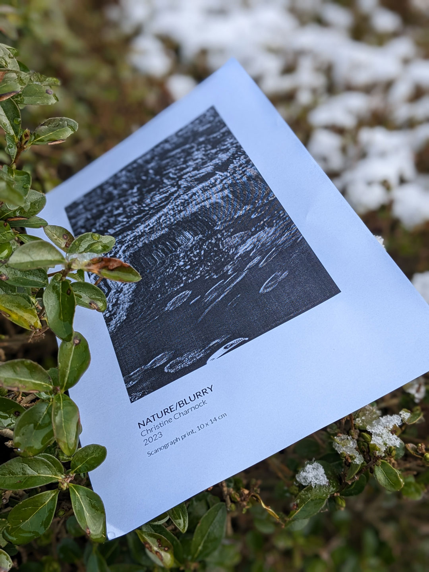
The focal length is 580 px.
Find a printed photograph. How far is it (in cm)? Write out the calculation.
Position in the image: (196, 256)
Edge pixels: (192, 370), (207, 109)
Size in pixels = √((207 − 192)² + (370 − 109)²) = 261 px
Actual size ≈ 12.3 cm
Depth = focal length × actual size / size in pixels = 580 × 12.3 / 261 = 27.3 cm
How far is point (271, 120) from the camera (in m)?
0.293
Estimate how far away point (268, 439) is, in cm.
23.6
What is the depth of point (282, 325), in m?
0.252
